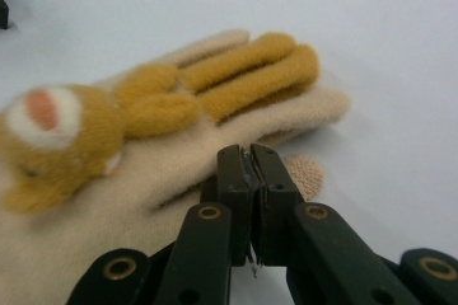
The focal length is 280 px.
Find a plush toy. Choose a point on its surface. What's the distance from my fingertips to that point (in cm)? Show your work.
Where the fingertips would meet: at (242, 168), depth ≈ 11.2 cm
Plush toy: at (55, 136), depth ≈ 8.4 cm
Forward = object depth - fingertip depth = 8.4 - 11.2 = -2.8 cm
Right of the fingertips ≈ -6.0 cm
Down from the fingertips ≈ -1.1 cm
Total distance = √(forward² + right² + down²) = √((-2.8)² + (-6.0)² + (-1.1)²) = 6.7 cm
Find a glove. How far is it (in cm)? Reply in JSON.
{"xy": [26, 253], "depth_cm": 8.9}
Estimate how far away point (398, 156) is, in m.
0.132
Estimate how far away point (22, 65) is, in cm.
19.2
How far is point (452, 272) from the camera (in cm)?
5.3
